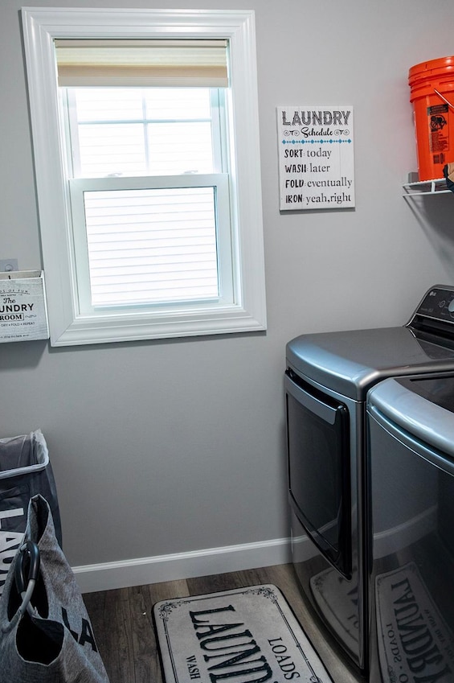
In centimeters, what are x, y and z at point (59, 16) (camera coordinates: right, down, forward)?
(-56, -108, 207)

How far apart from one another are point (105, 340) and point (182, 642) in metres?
1.04

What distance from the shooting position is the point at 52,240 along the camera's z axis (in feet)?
7.12

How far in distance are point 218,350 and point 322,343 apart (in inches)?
17.0

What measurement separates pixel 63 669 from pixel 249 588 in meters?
1.05

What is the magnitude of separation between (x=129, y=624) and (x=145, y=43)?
201cm

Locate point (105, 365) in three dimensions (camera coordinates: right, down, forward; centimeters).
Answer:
(-44, 9, 230)

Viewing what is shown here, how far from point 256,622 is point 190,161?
5.43 ft

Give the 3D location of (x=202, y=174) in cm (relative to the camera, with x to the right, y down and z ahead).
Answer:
(-9, -62, 233)

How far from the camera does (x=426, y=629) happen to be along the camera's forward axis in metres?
1.38

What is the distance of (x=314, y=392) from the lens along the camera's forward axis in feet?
6.59

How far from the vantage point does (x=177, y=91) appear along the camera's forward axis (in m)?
2.30

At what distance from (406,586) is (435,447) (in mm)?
401

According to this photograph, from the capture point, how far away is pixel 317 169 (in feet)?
7.65

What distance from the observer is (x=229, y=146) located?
91.5 inches

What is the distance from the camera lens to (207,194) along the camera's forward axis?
2362mm

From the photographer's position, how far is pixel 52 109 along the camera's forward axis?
2108 mm

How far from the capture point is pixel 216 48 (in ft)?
7.33

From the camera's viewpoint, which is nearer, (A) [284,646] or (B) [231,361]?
(A) [284,646]

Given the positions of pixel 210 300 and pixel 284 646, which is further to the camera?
pixel 210 300

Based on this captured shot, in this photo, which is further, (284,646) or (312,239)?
(312,239)
